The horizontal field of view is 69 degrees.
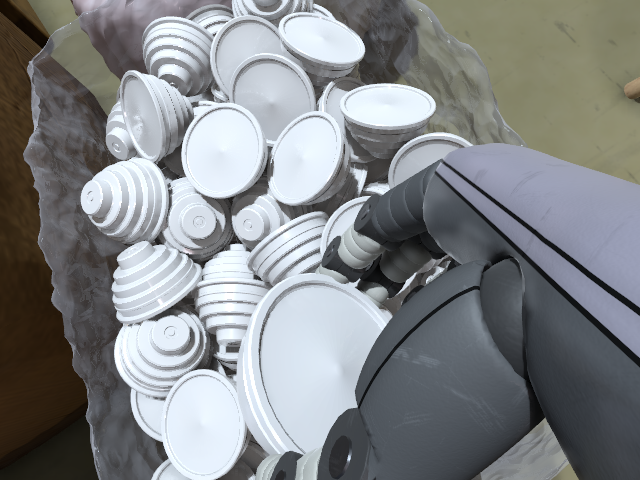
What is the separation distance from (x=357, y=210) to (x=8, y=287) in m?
0.28

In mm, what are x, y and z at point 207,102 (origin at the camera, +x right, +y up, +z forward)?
(-102, 125, 421)

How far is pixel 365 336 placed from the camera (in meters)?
0.18

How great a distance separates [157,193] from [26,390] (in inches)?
10.26

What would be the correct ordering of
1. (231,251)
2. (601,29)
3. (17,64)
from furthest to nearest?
(601,29) → (17,64) → (231,251)

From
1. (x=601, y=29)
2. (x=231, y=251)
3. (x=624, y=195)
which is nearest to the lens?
(x=624, y=195)

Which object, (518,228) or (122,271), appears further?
(122,271)

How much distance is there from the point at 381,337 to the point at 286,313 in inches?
3.06

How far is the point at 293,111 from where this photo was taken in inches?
14.65

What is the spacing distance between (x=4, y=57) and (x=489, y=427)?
0.64 meters

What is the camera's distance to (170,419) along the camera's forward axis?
13.48 inches

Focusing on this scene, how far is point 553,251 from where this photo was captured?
2.60 inches

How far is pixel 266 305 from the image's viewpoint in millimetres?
155

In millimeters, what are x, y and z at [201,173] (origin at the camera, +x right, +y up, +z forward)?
(-95, 53, 369)

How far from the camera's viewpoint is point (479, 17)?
0.79 m

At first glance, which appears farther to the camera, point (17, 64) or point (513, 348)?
point (17, 64)

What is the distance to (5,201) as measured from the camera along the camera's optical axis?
391 mm

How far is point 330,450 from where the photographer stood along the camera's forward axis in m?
0.10

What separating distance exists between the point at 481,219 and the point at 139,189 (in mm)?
319

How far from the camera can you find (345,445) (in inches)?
3.73

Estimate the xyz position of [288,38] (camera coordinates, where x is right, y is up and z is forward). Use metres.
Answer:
(-0.025, 0.161, 0.369)

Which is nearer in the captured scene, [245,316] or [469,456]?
[469,456]

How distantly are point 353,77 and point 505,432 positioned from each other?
38.8 cm
